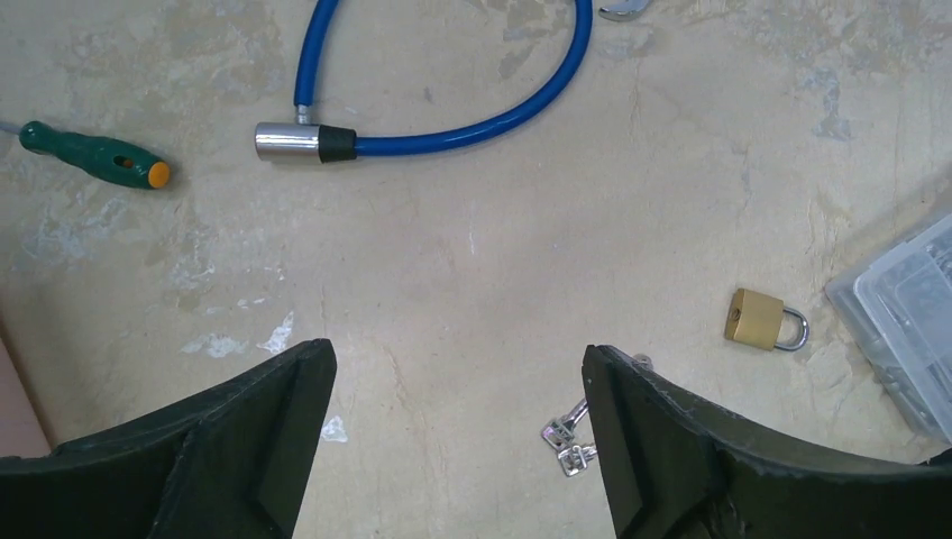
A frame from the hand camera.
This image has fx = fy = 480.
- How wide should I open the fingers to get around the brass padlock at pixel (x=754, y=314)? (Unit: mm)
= 35
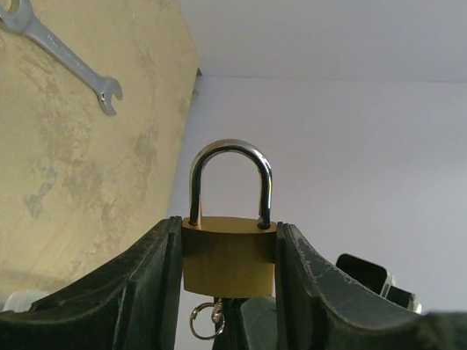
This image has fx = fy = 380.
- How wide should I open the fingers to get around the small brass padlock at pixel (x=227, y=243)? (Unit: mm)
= 32
